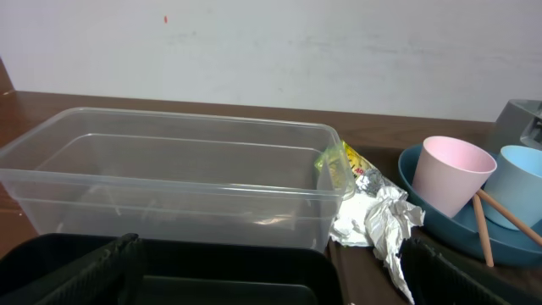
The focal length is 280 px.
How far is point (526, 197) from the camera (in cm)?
30.2
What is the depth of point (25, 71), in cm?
57.9
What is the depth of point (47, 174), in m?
0.22
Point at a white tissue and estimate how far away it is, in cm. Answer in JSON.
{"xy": [375, 221], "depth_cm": 27.9}
